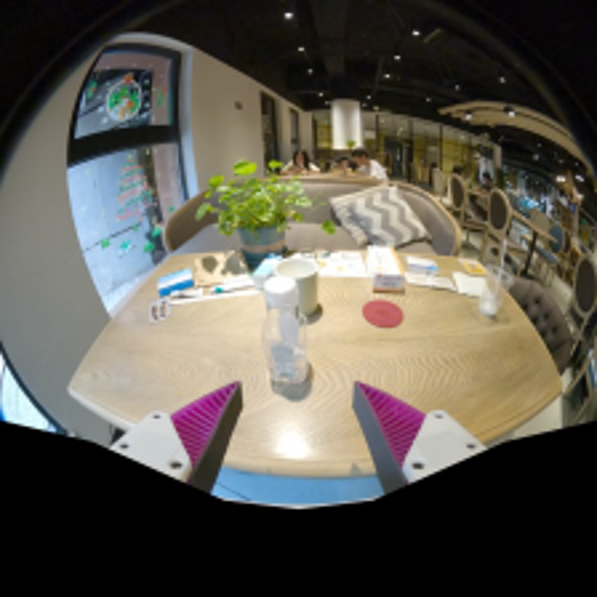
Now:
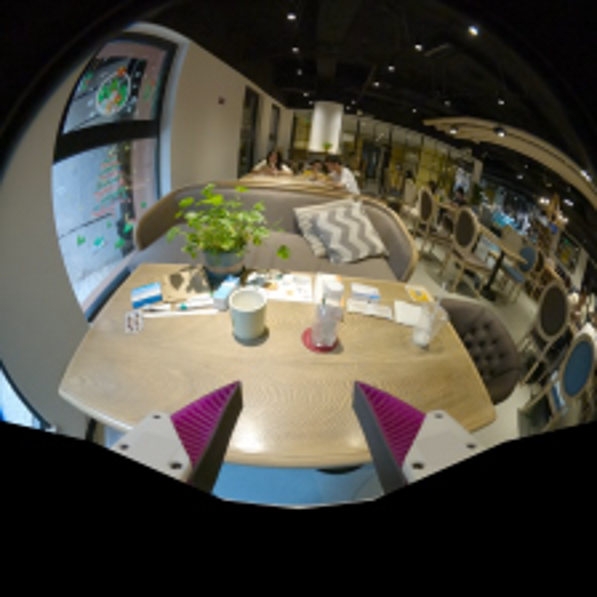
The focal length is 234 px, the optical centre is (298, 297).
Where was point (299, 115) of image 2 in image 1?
[318, 117]
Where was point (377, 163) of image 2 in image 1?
[401, 159]
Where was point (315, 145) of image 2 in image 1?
[339, 144]
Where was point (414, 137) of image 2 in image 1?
[433, 127]
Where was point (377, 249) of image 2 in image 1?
[419, 232]
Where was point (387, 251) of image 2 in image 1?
[430, 235]
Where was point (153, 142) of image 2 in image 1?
[174, 147]
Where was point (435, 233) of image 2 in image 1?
[470, 219]
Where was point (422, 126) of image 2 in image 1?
[438, 115]
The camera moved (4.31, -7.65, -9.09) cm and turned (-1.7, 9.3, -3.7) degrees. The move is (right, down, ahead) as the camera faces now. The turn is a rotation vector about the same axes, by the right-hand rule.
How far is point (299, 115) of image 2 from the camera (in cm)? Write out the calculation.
In image 1: (318, 117)
Lens distortion: too large to triangulate
Estimated depth ≈ 482.6 cm
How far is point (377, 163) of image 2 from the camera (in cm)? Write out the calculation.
In image 1: (401, 159)
Lens distortion: too large to triangulate
Estimated depth ≈ 526.5 cm
